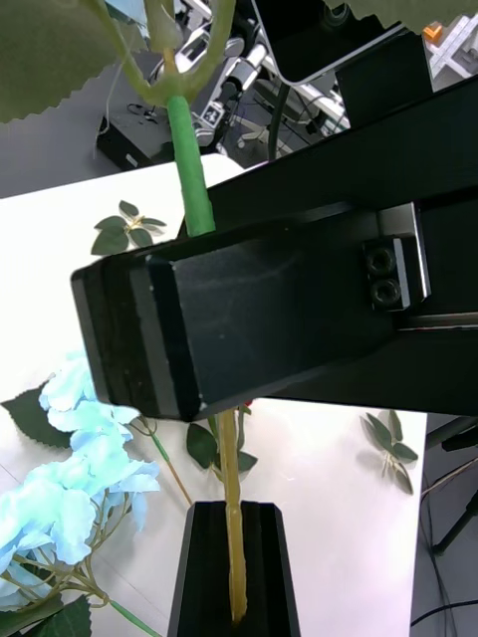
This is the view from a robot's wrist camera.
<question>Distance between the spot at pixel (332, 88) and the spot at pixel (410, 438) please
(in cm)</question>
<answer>292.5 cm</answer>
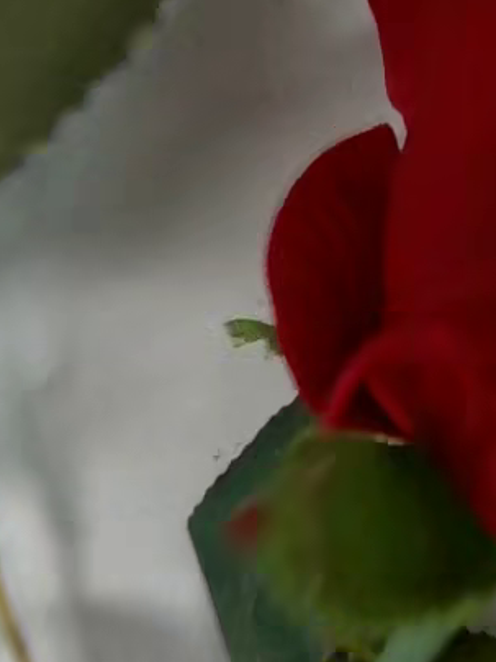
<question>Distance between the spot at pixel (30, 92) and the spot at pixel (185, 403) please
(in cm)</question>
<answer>5.0 cm</answer>
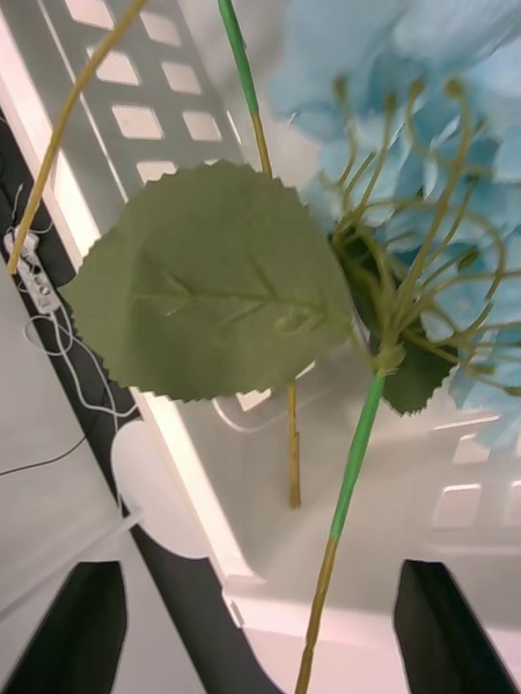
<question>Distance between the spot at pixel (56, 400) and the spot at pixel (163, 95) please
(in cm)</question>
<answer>42.1 cm</answer>
